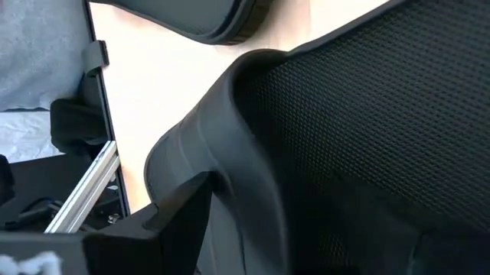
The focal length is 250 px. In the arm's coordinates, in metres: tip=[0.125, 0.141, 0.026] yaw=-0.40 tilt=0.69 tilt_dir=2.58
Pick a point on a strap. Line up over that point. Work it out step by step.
Strap: at (94, 54)
Going straight down, the gripper lands at: (269, 179)
Error right in the picture ≈ -0.231 m
Error up in the picture ≈ 0.063 m
Picture right, in the arm's axes = (cos(yaw), sin(yaw)) = (cos(-0.40), sin(-0.40)) = (0.921, -0.389)
Picture up, in the arm's axes = (-sin(yaw), cos(yaw)) = (0.389, 0.921)
Move = error right · picture right + error up · picture up = -0.231 · (0.921, -0.389) + 0.063 · (0.389, 0.921) = (-0.188, 0.148) m
New position = tip + move = (0.125, 0.141) + (-0.188, 0.148) = (-0.063, 0.289) m
Distance to move = √((-0.188)² + 0.148²) = 0.239 m
Lined up before moving (within 0.02 m)? 0.239 ≥ 0.02, so no
